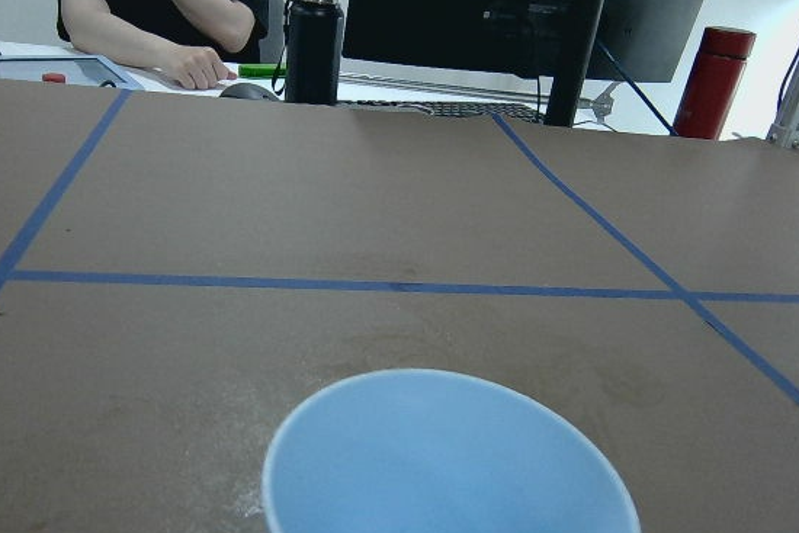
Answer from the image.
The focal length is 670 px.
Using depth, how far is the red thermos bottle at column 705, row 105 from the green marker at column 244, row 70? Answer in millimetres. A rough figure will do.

785 millimeters.

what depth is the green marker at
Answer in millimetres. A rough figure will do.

1247 millimeters.

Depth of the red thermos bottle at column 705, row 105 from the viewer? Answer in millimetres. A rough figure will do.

889 millimeters.

